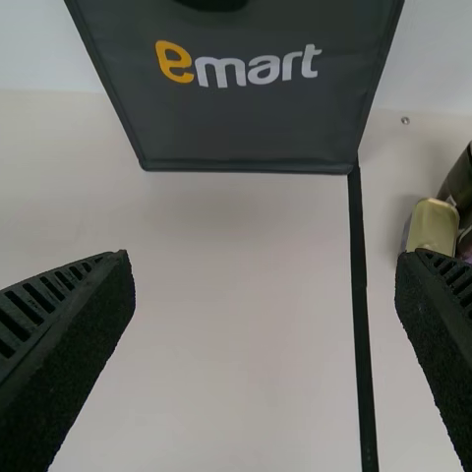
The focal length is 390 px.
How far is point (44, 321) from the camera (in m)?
0.080
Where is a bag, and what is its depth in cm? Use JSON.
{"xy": [260, 88], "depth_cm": 38.0}
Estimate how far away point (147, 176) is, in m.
0.526
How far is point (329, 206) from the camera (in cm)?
52.2
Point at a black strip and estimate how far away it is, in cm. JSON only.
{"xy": [356, 223], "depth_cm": 51.4}
